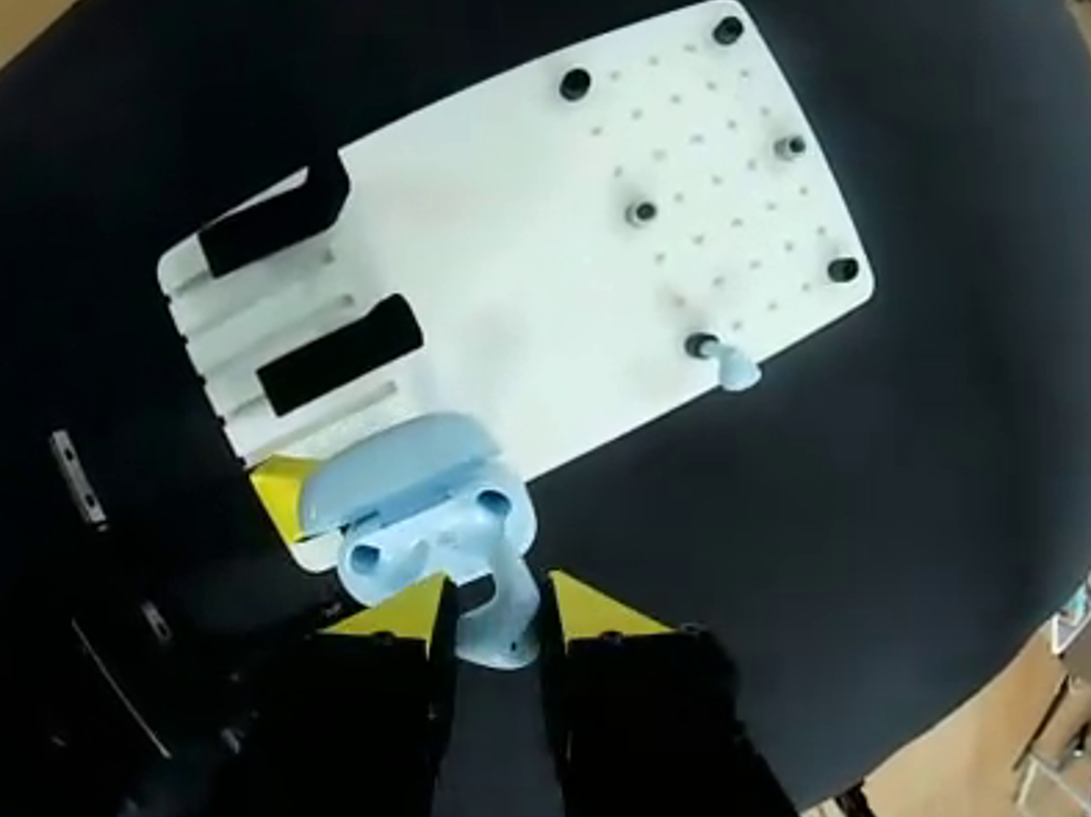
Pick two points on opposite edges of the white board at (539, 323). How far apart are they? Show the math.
Real span ≈ 16.1 cm
Edges: (433, 102), (599, 446)
Span in the image = √((599 - 433)² + (446 - 102)²) = 382 px
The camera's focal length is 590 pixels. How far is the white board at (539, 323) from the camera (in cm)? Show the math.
Depth = focal length · real span / span in the image = 590 · 16.1 / 382 = 24.9 cm
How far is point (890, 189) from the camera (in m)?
0.248
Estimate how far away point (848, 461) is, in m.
0.262
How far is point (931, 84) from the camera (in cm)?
24.3
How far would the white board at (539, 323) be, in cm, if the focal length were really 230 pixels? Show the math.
Depth = focal length · real span / span in the image = 230 · 16.1 / 382 = 9.7 cm
